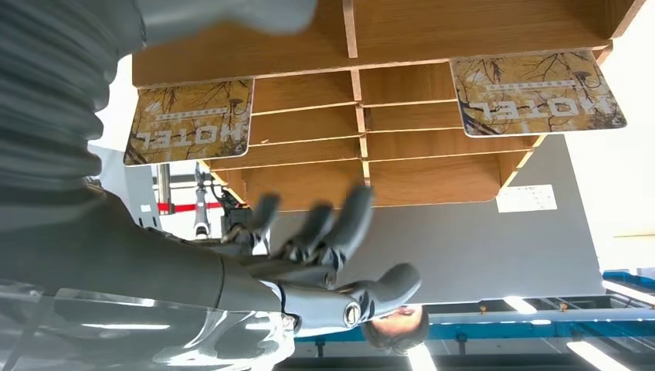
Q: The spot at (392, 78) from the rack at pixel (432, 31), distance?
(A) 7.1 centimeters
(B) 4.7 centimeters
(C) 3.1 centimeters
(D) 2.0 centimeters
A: C
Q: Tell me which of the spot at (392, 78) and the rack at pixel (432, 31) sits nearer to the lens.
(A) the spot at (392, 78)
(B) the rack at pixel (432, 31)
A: B
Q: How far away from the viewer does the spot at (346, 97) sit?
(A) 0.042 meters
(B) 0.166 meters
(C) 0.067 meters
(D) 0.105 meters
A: B
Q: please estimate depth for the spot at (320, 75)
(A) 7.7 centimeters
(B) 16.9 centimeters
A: B
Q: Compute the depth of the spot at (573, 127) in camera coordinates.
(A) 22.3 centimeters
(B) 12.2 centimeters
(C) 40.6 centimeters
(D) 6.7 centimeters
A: B
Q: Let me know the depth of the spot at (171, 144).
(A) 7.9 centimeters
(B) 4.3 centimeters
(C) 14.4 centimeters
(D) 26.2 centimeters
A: C
